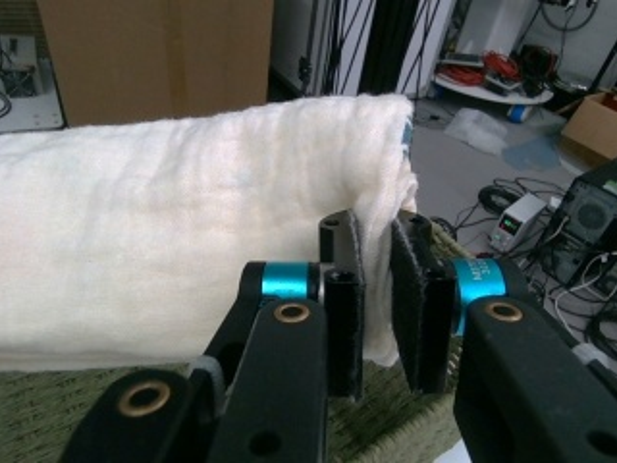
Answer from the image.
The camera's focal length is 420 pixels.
The distance from the camera to point x=465, y=91 is 2.36 m.
Subtracting the depth of point x=278, y=170 from that of point x=429, y=149 gives 1.93 m.
The range from the camera to point x=608, y=62 is 2.31 m.
Comparing point x=8, y=386 with point x=579, y=53, the nearer to the camera is point x=8, y=386.
Point x=429, y=149 and point x=469, y=87 are 0.62 m apart.
